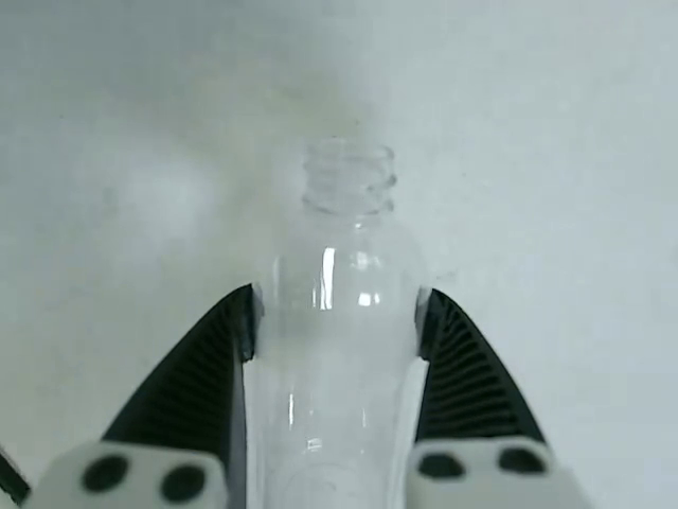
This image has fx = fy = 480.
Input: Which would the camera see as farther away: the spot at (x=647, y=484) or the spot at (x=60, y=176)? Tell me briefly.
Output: The spot at (x=647, y=484) is deeper.
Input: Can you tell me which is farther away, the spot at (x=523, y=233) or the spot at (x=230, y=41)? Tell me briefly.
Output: My answer is the spot at (x=523, y=233).
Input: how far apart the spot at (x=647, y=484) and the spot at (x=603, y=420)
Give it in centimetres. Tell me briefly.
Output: Best guess: 4.7 cm.
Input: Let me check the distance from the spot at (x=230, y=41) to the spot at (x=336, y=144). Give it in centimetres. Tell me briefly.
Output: Somewhere around 4.3 cm.
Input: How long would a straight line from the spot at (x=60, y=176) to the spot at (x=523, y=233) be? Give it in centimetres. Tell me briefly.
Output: Roughly 16.0 cm.
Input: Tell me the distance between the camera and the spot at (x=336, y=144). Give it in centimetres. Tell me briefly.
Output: Maybe 15.4 cm.
